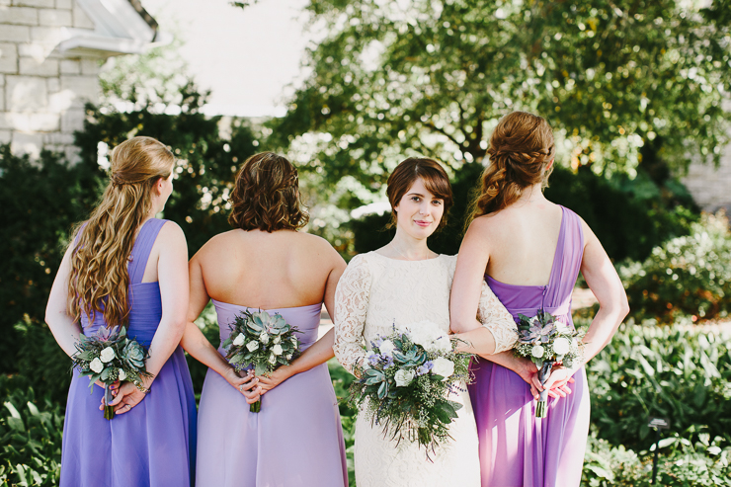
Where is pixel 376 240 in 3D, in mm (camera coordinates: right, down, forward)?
(202, -53, 9562)

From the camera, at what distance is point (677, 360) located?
17.1ft

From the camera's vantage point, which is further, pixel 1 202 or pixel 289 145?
pixel 289 145

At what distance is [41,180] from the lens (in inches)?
238

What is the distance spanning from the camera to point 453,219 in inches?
259

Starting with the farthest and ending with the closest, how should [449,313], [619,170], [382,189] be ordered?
[382,189]
[619,170]
[449,313]

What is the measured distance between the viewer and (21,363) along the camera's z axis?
560 cm

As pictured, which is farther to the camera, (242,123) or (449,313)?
(242,123)

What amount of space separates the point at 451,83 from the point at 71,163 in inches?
242

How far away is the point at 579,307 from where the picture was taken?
10.2m

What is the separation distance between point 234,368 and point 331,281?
65 cm

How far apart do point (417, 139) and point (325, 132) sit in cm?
198

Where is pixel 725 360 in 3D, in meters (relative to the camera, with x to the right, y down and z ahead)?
(3.41, 1.10, 5.09)

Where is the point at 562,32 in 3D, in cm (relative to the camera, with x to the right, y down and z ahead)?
(251, -269, 683)

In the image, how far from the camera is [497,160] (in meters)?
2.65

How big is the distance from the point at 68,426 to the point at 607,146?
8.86 meters

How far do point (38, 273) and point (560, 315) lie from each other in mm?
5735

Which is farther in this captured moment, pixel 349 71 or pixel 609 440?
pixel 349 71

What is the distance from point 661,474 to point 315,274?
297cm

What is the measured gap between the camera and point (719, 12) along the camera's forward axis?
6.07 m

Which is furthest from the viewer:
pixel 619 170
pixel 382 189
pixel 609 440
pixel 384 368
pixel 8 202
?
pixel 382 189

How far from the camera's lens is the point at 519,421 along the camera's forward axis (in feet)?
8.48

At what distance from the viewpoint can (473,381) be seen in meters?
2.64
